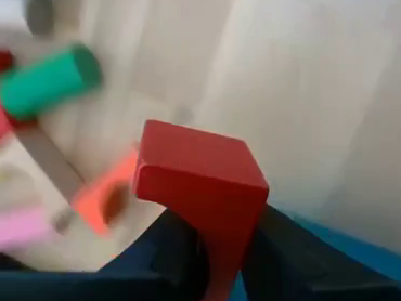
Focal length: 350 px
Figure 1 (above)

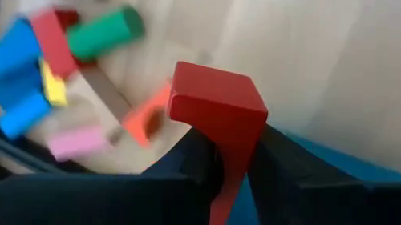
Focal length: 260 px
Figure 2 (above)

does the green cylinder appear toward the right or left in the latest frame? left
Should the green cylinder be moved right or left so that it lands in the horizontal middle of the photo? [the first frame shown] right
